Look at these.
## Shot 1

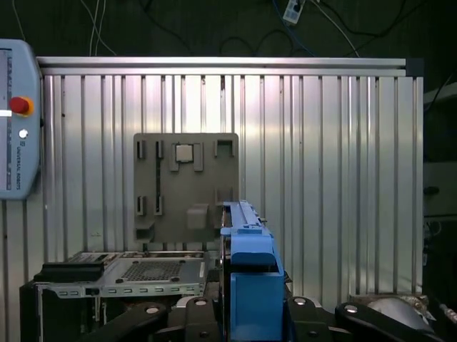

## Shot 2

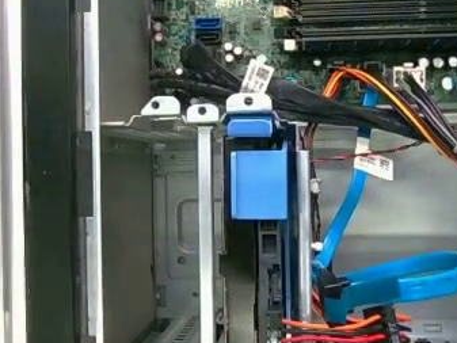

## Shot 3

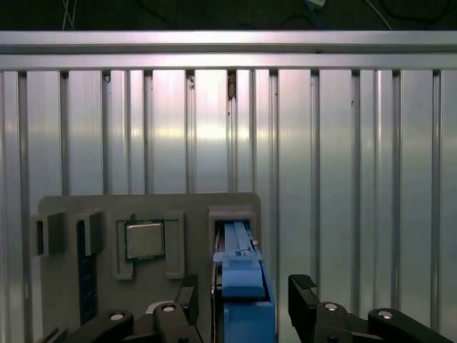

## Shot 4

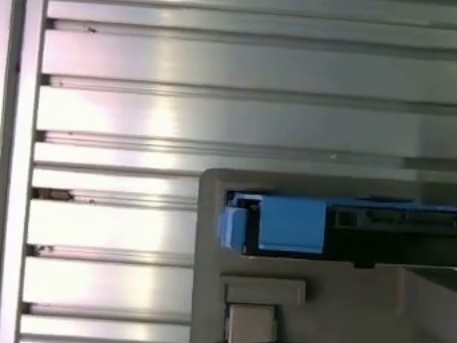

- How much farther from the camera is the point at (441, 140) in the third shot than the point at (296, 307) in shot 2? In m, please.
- 0.063m
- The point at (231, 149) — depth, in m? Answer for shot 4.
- 0.373m
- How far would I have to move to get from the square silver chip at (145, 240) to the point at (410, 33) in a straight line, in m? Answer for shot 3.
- 0.317m
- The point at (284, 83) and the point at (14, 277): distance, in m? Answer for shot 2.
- 0.245m
